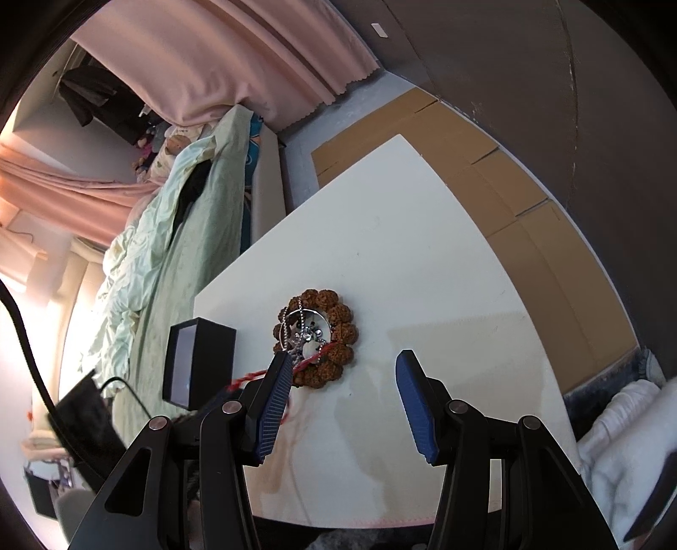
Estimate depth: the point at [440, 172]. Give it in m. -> about 0.742 m
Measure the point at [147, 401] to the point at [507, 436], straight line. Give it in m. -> about 0.714 m
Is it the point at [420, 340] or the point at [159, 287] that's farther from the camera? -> the point at [159, 287]
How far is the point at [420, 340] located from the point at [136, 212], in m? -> about 1.960 m
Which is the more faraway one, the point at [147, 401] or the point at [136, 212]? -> the point at [136, 212]
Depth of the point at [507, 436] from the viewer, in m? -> about 0.059 m
